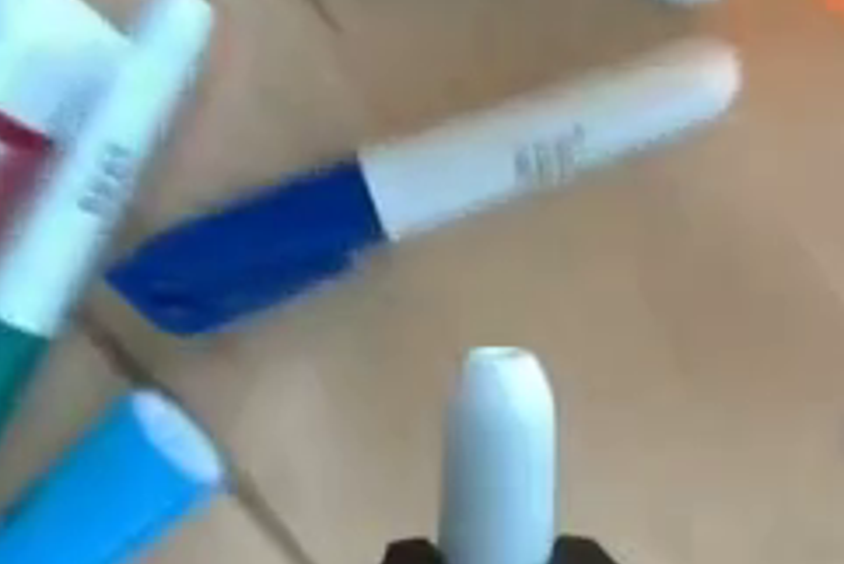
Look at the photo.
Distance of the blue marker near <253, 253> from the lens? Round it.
15 centimeters.
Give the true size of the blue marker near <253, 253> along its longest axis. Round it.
9 centimeters.
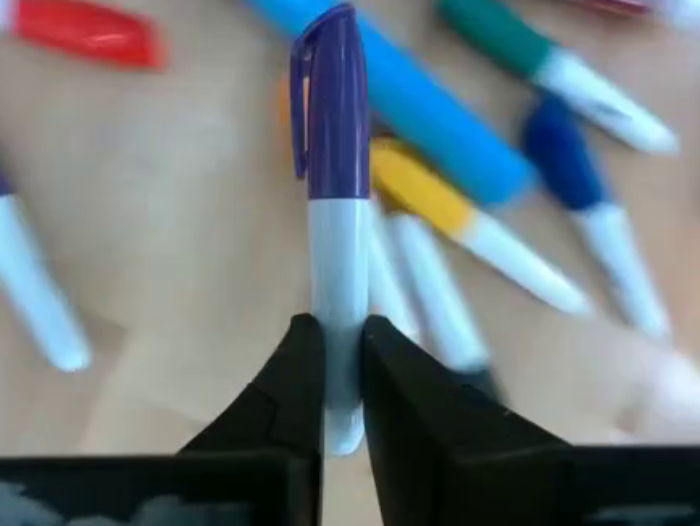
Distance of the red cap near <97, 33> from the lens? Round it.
13 centimeters.
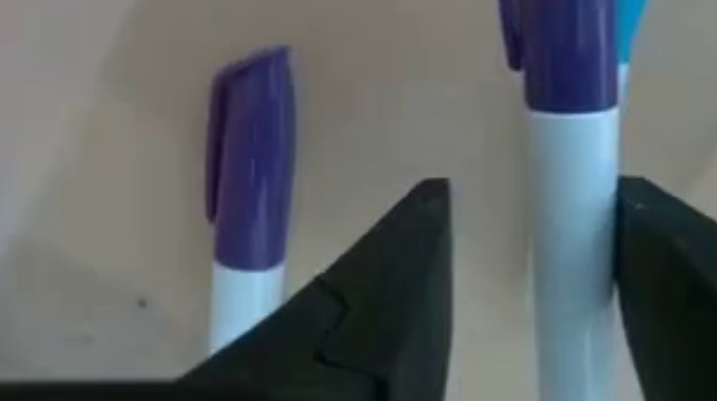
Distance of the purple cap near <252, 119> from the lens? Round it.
13 centimeters.
